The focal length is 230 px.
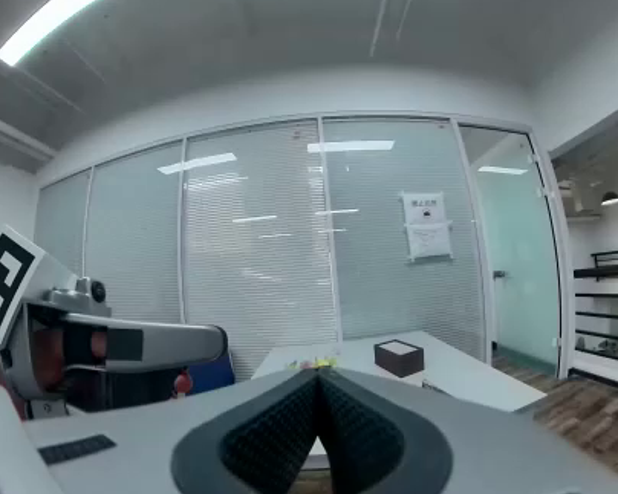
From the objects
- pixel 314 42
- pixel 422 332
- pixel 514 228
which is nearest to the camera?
pixel 422 332

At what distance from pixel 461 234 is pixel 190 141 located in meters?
2.220

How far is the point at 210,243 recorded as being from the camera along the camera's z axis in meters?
1.576

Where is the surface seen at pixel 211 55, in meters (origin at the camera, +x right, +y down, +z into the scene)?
(-0.952, -1.864, 1.821)

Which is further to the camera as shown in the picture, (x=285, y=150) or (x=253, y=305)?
(x=285, y=150)

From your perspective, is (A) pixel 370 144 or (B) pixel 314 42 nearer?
(A) pixel 370 144

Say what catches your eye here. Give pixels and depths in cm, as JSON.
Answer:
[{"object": "box", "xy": [396, 357], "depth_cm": 82.5}]

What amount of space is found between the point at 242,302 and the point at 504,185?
231.7 cm

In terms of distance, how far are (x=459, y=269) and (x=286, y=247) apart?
123.4 centimetres

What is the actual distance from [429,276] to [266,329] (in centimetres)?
116.3

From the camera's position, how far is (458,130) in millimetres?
1592

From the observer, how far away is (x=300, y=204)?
5.180 feet

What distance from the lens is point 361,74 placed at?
170.5 centimetres

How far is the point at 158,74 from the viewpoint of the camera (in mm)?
1835

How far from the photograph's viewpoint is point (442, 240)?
4.870 feet

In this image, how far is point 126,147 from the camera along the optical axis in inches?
68.32

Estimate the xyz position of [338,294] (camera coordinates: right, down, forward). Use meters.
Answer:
(0.194, 0.310, 1.480)

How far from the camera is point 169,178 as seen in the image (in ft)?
5.477
